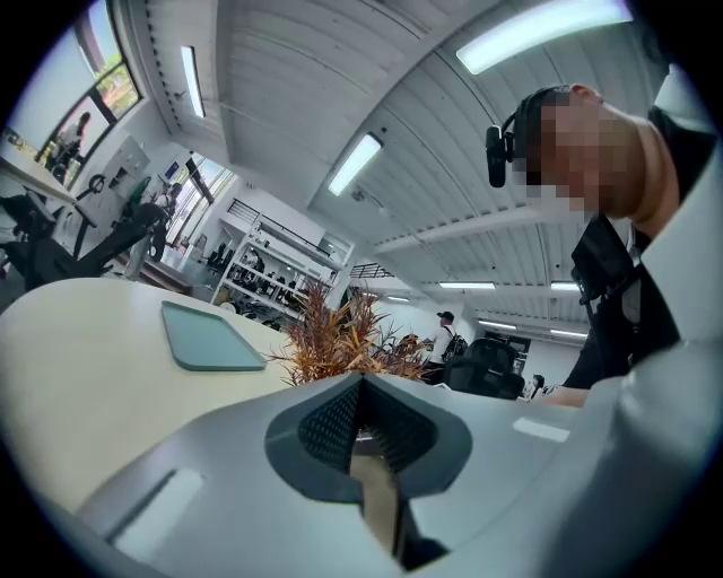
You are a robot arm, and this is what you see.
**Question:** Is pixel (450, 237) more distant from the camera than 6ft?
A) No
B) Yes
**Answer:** B

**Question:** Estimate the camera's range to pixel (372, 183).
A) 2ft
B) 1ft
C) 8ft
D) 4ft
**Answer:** C

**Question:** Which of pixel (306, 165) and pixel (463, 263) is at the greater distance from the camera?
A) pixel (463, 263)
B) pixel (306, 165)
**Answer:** A

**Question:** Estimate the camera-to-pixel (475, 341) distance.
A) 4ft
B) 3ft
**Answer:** B

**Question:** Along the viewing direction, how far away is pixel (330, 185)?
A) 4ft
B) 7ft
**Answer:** B

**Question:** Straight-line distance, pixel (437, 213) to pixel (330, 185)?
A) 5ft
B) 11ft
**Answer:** A

